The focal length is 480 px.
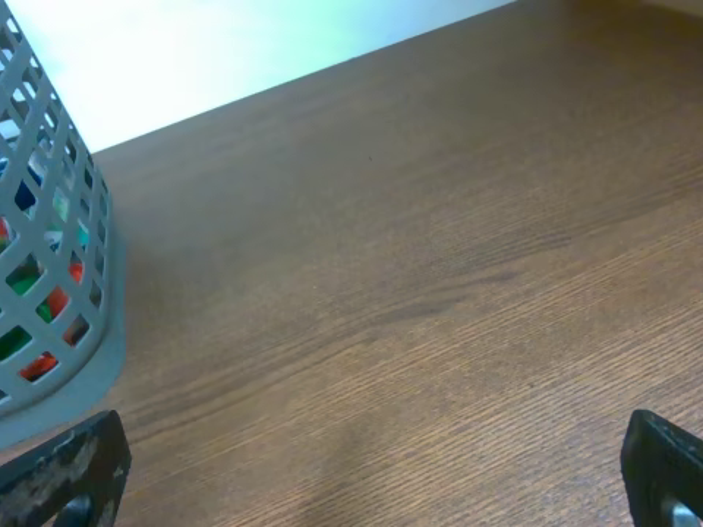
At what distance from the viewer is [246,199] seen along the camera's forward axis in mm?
424

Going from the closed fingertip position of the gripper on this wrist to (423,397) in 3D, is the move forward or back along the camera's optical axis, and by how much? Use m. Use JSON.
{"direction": "forward", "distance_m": 0.155}

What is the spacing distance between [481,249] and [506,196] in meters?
0.059

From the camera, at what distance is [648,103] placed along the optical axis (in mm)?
394

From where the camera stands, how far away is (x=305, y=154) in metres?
0.459

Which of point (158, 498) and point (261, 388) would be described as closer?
point (158, 498)

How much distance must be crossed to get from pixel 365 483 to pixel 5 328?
7.41 inches

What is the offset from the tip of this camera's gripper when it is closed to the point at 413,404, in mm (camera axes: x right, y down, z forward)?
(27, 40, 153)

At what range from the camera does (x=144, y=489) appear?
250 millimetres

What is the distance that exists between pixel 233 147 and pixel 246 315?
24.3 cm

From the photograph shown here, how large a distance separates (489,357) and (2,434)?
28.2 cm

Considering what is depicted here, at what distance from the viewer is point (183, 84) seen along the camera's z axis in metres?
0.559

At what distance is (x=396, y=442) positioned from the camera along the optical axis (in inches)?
9.30

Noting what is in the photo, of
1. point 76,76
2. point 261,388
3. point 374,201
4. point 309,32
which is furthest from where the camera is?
point 309,32

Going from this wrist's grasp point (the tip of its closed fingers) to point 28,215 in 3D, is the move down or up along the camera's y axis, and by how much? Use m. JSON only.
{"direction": "up", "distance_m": 0.059}

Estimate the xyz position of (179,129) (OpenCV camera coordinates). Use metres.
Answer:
(-0.200, -0.157, 0.565)

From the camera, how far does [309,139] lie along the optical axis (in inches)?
18.77

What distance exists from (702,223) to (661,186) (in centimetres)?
4.2

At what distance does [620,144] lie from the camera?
36.2 cm

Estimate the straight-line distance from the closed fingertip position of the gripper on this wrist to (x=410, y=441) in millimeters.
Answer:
152

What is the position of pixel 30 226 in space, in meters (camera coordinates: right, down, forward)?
(-0.157, -0.018, 0.241)

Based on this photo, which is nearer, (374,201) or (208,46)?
(374,201)

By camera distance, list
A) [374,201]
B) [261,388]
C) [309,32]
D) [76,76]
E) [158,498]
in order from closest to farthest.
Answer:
[158,498]
[261,388]
[374,201]
[76,76]
[309,32]

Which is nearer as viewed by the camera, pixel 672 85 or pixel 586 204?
pixel 586 204

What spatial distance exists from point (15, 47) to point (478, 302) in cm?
32.5

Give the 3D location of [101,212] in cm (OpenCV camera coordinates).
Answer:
(-18.8, -3.8, 36.9)

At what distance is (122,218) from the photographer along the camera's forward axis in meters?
0.449
